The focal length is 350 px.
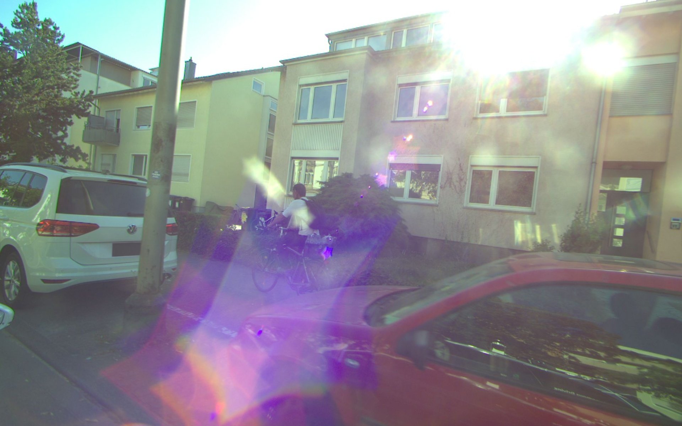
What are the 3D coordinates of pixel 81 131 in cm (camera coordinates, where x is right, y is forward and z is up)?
(-2217, 2977, 746)

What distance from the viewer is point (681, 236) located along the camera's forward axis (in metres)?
9.53

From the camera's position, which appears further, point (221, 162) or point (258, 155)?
point (258, 155)

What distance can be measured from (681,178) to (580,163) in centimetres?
236

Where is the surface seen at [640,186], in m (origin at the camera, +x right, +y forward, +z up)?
(9.70, 11.39, 1.11)

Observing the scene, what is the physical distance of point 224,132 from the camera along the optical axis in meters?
21.3

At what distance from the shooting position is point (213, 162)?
2079 centimetres

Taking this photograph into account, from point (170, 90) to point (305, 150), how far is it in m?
11.8

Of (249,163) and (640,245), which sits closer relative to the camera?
(640,245)

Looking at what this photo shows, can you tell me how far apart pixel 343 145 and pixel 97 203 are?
35.4 feet

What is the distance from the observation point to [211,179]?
20.8 meters

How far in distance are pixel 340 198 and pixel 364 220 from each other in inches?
41.1

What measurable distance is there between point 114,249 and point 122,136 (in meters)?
25.2

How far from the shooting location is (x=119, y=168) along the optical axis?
82.2 feet

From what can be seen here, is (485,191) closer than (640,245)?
No

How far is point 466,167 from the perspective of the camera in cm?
1260

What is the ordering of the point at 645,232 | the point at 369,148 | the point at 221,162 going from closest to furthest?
the point at 645,232, the point at 369,148, the point at 221,162

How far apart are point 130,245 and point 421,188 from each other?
641 inches

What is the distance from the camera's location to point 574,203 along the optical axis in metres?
10.9

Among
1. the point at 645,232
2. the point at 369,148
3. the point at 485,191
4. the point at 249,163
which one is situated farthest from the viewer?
the point at 249,163

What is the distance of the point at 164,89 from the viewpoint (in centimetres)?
349

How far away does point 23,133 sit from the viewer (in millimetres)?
21008

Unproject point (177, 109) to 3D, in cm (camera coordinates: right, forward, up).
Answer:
(-169, 359, 111)
